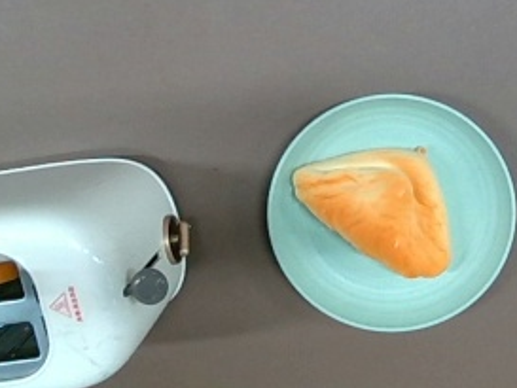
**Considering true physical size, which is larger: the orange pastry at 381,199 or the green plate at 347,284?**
The green plate.

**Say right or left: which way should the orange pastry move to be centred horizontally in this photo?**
Left.

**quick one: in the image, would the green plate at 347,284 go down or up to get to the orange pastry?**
Up.

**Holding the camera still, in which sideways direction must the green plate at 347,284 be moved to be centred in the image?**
Left.

